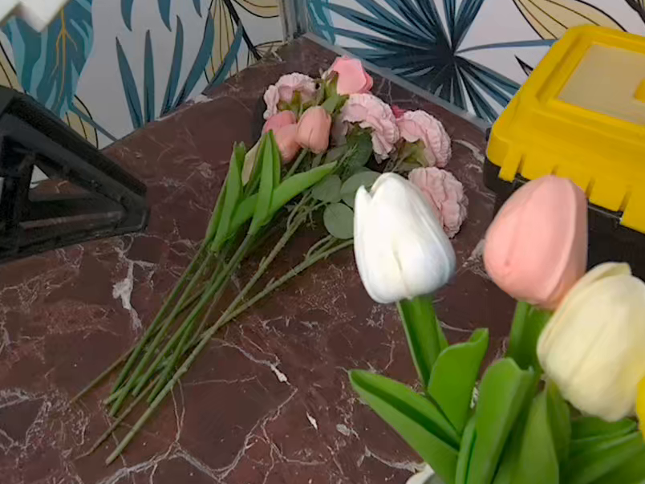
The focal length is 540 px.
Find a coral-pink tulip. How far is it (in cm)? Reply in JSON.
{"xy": [537, 235], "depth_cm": 18.0}
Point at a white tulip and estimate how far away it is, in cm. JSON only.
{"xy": [403, 252], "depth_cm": 18.4}
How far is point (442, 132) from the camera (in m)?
0.61
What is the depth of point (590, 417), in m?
0.18
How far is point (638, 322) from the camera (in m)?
0.16
